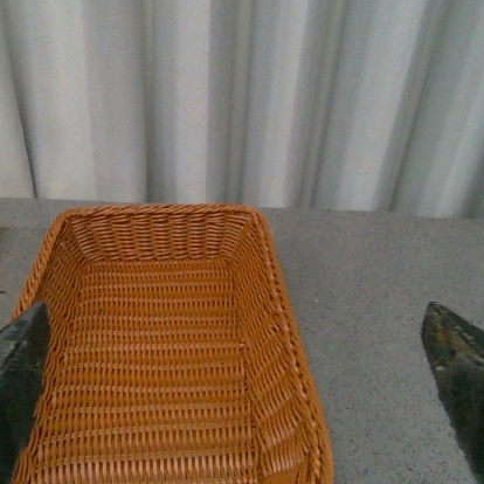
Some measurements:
In the eye-in-hand camera, how far vertically is the brown basket seen at (178, 379) from the gripper's approach line? Answer: That's 0.261 m down, gripper frame.
Along the approach direction, how far is the brown basket seen at (178, 379) past the fingertips? Answer: 0.200 m ahead.
How far left or right should I steer the arm to line up with the brown basket seen at (178, 379)? Answer: 0.017 m left, roughly.
